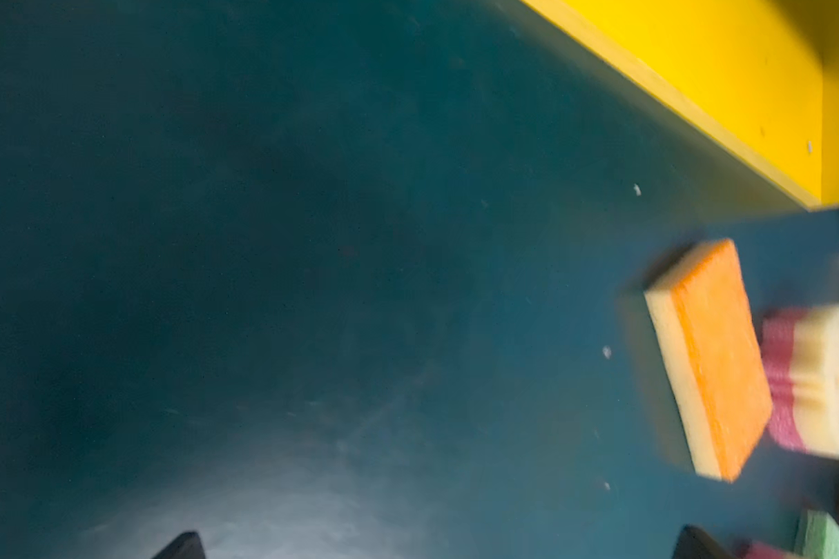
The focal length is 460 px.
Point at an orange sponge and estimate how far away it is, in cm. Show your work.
Location: (699, 296)
Opposite edges: (686, 255), (740, 471)
Span in the image = sqrt((740 - 686)^2 + (471 - 255)^2) = 223 px
Actual span ≈ 12.2 cm
Depth = focal length * actual span / span in the image = 460 * 12.2 / 223 = 25.2 cm
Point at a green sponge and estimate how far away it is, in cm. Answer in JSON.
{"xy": [823, 543], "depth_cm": 35.3}
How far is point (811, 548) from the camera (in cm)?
35.5
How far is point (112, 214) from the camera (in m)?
0.121
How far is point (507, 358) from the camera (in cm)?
19.8
